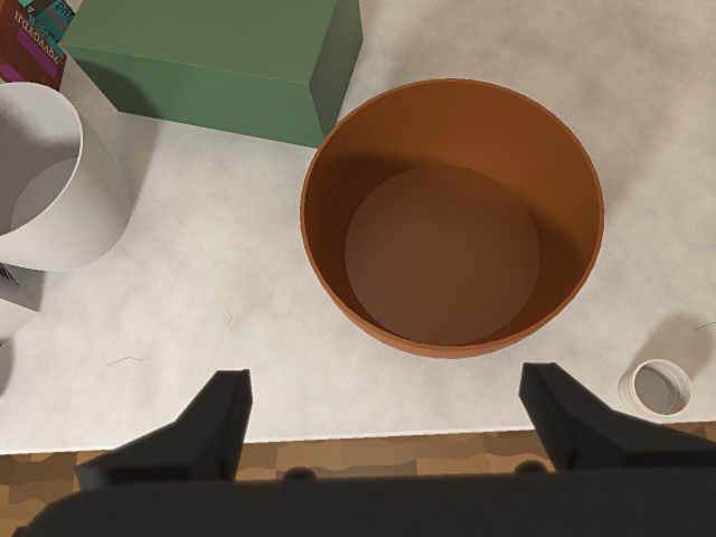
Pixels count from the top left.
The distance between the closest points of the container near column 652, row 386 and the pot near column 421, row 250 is 58 millimeters.
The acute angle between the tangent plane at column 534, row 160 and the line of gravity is 11 degrees.
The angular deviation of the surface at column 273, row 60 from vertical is 90 degrees.
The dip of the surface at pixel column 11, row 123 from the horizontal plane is 86 degrees.
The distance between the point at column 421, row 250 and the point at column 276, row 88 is 142 millimeters.
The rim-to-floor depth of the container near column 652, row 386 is 23 millimeters.
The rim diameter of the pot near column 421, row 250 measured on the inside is 160 millimeters.
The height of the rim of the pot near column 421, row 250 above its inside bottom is 72 millimeters.
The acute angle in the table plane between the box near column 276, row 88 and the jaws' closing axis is 17 degrees.
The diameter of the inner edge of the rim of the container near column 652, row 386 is 30 millimeters.
